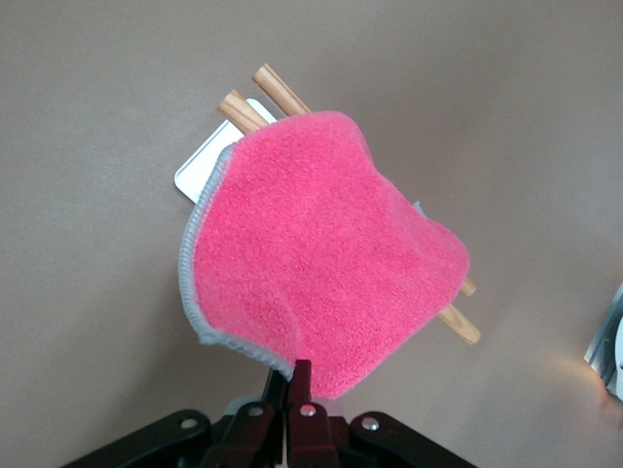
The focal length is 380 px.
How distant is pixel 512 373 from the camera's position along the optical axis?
46.0cm

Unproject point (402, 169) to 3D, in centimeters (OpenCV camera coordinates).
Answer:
(9.3, -7.3, 40.0)

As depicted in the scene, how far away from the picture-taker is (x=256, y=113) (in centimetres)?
20.5

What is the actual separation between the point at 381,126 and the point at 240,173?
0.26 metres

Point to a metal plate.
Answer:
[609, 341]

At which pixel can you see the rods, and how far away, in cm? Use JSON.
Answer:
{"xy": [269, 92], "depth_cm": 24.4}

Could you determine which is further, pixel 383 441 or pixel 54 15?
pixel 54 15

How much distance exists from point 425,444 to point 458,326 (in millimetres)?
181

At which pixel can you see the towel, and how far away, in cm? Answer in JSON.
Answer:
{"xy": [320, 254], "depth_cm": 18.6}

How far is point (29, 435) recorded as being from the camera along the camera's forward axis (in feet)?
0.88

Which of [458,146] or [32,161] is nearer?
[32,161]

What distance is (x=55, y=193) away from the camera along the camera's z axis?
278 mm

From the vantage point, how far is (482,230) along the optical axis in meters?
0.44

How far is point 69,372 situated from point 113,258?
3.51 inches

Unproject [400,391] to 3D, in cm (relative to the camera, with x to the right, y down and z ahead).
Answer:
(9.0, 16.1, 39.5)

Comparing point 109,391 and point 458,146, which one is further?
point 458,146

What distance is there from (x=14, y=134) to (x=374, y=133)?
11.93 inches

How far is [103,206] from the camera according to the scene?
0.29 metres

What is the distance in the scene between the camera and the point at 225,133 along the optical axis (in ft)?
1.05

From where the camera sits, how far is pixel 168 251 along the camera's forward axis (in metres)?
0.31
